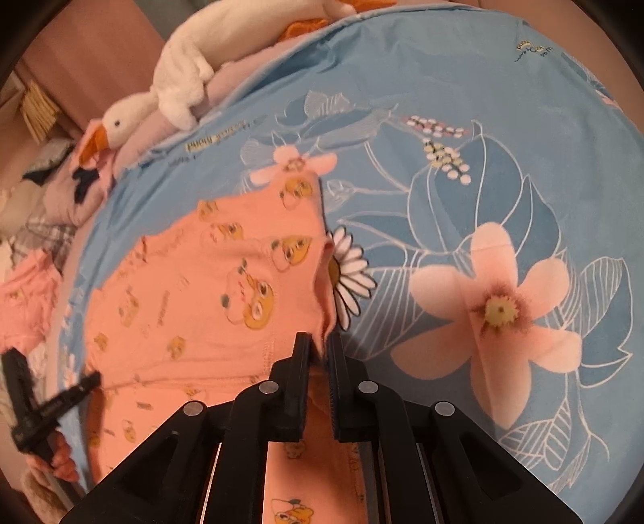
> Distance of the surface at (359, 235) from the lens? Tell me briefly.
About 15.5 cm.
> Give me the depth of the surface at (147, 144). Answer in a sentence.
I'd say 41.4 cm.
> Say the depth of the surface at (475, 296). Tell me briefly.
11.2 cm, roughly.
> is the surface at (483, 266) closer than 18 cm to the camera
(yes/no)
Yes.
